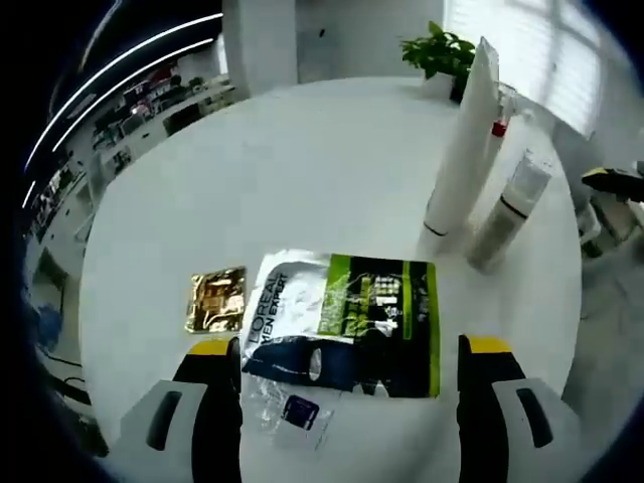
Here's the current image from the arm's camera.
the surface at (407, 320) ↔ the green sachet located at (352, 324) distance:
4.3 cm.
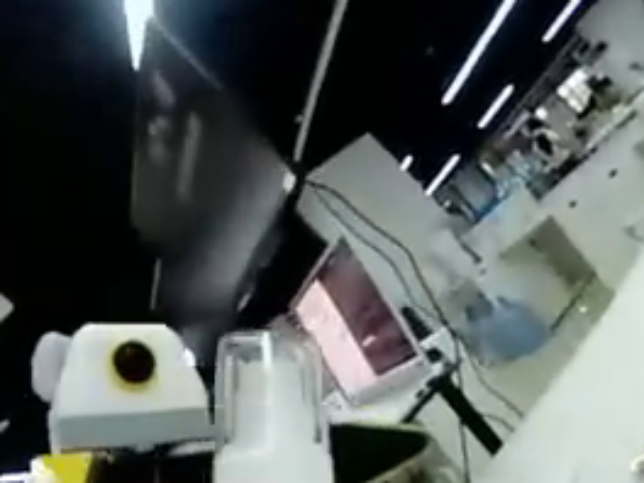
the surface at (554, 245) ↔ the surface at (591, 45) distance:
272.0 cm.
